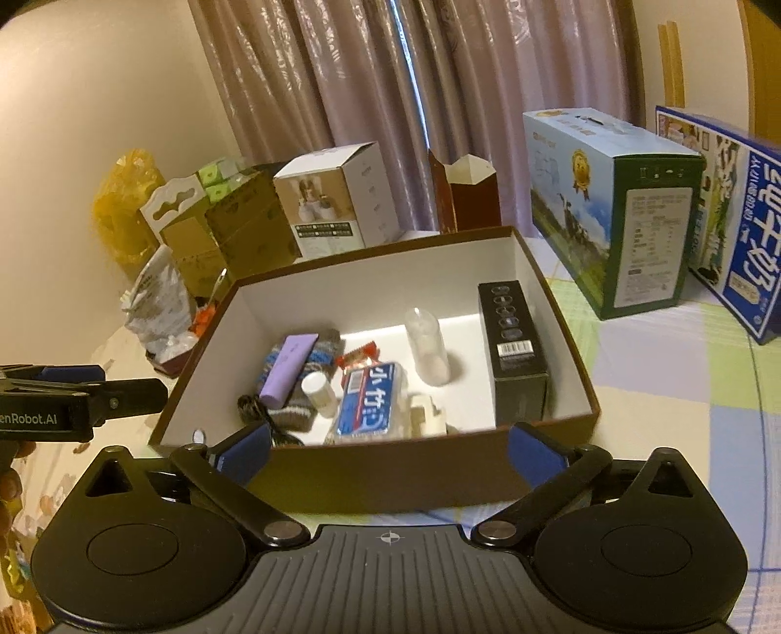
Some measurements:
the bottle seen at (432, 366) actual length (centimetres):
8
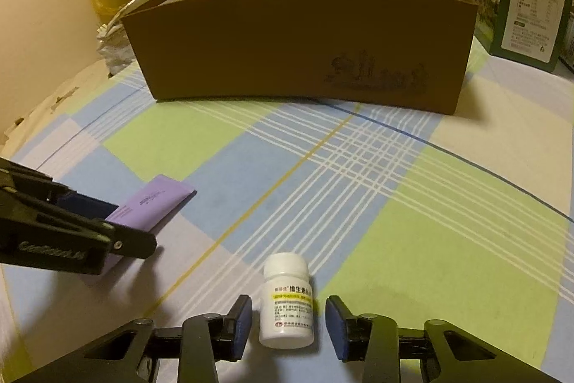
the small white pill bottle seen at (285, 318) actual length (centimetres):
4
